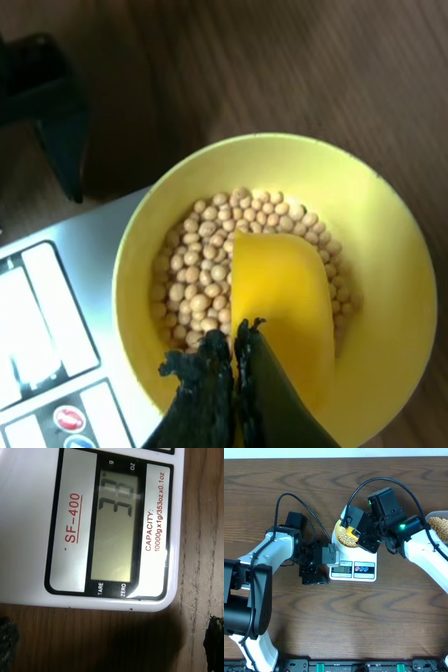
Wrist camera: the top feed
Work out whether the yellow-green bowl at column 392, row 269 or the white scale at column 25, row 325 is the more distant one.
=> the white scale
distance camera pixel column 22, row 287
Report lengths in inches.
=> Around 7.7 in.
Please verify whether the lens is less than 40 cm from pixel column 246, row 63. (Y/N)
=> Y
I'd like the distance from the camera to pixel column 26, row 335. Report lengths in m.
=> That's 0.193 m.
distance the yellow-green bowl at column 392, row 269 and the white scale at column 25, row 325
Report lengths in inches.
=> Just about 6.7 in.
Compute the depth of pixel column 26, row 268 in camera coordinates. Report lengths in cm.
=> Its depth is about 19.7 cm.
